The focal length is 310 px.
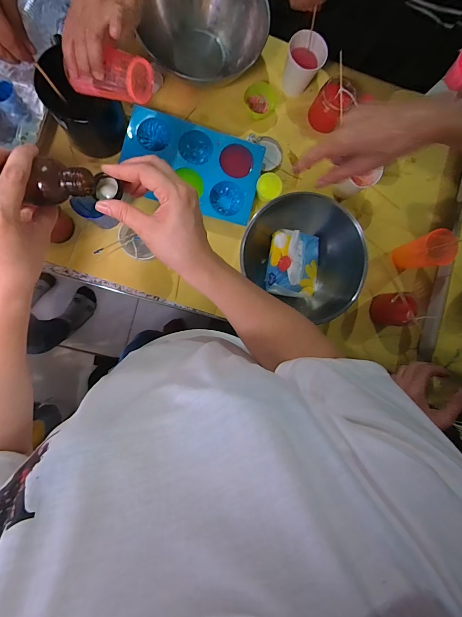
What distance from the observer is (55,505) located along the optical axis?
19.8 centimetres

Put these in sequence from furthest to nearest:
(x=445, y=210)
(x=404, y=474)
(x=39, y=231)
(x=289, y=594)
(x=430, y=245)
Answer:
1. (x=445, y=210)
2. (x=430, y=245)
3. (x=39, y=231)
4. (x=404, y=474)
5. (x=289, y=594)

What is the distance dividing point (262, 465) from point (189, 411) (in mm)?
72

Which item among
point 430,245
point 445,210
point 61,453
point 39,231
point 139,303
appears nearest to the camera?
point 61,453

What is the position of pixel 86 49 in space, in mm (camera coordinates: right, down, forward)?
(-176, -317, 381)

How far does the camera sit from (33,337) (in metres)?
0.875

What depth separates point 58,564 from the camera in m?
0.172

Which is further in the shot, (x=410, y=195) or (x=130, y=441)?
(x=410, y=195)

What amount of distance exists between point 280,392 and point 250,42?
0.645 m

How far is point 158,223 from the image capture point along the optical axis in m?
0.307

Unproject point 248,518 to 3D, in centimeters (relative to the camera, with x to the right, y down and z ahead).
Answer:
(1.0, 12.2, 18.1)

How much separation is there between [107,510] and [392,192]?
751 mm

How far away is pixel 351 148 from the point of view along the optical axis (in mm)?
329

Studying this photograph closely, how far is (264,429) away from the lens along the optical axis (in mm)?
218

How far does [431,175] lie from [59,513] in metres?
0.809

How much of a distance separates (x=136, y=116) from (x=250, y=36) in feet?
0.827

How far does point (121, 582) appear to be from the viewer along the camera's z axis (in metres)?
0.164

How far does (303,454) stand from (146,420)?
4.84 inches

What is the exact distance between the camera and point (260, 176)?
0.610 meters

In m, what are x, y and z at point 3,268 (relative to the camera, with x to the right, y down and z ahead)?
(-0.211, -0.037, 0.288)

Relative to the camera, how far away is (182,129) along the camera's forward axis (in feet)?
1.936

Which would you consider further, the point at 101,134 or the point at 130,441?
the point at 101,134

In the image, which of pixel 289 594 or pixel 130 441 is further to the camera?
pixel 130 441
